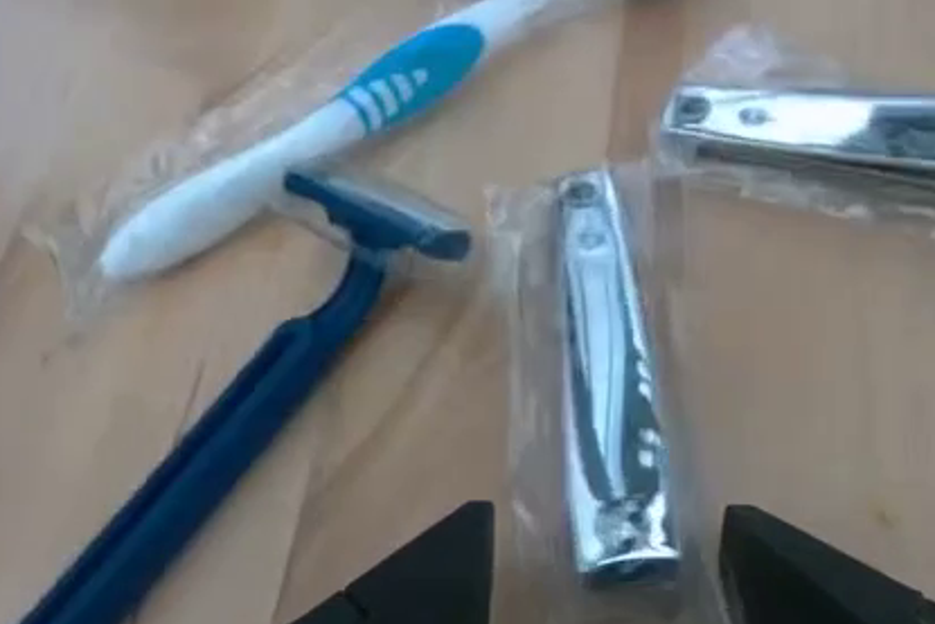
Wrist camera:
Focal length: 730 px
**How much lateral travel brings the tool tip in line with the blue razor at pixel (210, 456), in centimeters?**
Left by 7.0 cm.

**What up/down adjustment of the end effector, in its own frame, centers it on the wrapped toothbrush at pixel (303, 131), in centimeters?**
Up by 5.6 cm.

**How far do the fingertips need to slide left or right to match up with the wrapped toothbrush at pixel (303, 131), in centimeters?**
Left by 6.4 cm.

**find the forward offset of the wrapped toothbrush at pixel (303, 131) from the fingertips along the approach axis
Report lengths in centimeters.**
Approximately 6.7 cm.

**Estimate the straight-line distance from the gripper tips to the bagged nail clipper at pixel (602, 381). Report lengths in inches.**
Approximately 0.9 in.

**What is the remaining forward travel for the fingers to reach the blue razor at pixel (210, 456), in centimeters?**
Approximately 1.9 cm.

